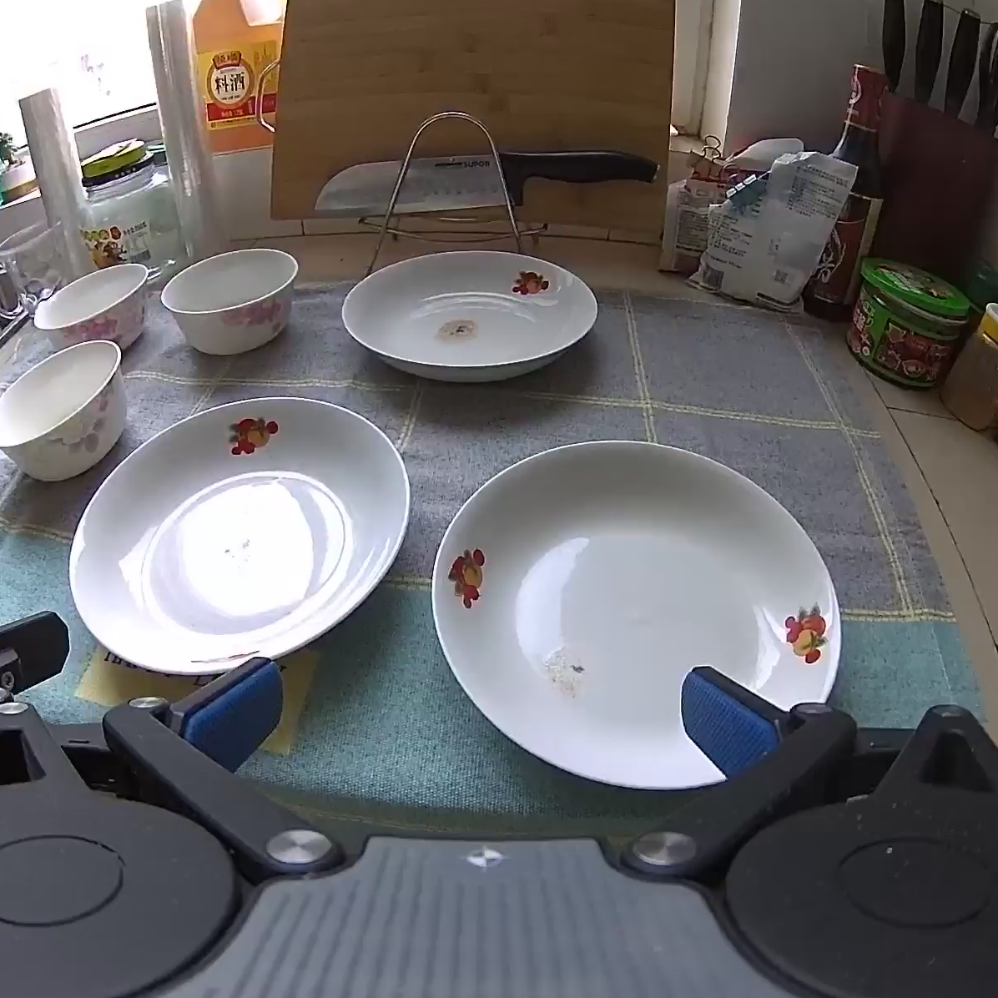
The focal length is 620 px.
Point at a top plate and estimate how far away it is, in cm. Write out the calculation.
Position in the image: (442, 314)
Opposite edges: (343, 316), (596, 316)
Apparent size = 596 − 343 = 253 px
Physical size ≈ 17.7 cm
Distance from the camera = focal length × physical size ÷ apparent size = 620 × 17.7 ÷ 253 = 43.4 cm
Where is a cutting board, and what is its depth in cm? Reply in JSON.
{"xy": [557, 57], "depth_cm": 41.8}
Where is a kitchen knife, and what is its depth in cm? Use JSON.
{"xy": [924, 77], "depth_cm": 35.2}
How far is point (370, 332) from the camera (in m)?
0.420
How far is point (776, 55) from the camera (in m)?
0.410
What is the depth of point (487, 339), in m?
0.430
